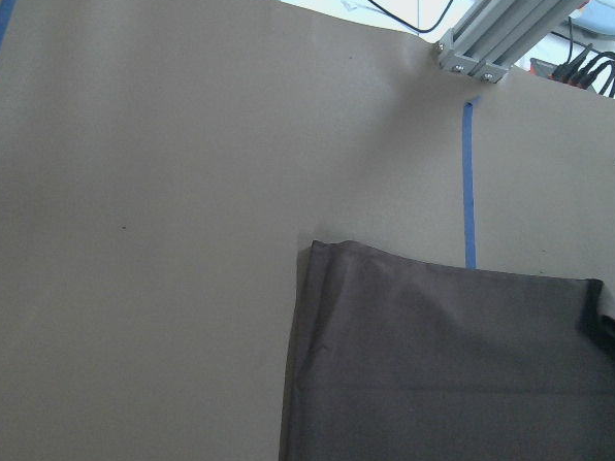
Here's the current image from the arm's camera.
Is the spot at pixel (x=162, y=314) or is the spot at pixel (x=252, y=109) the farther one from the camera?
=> The more distant is the spot at pixel (x=252, y=109).
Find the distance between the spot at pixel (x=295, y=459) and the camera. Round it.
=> It's roughly 0.32 m from the lens.
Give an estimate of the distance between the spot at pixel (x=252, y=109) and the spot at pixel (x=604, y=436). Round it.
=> It comes to 0.40 m.
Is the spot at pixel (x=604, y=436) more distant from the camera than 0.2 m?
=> yes
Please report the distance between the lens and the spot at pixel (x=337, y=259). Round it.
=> Looks like 0.38 m.
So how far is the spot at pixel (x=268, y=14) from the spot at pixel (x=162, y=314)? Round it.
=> My estimate is 0.28 m.
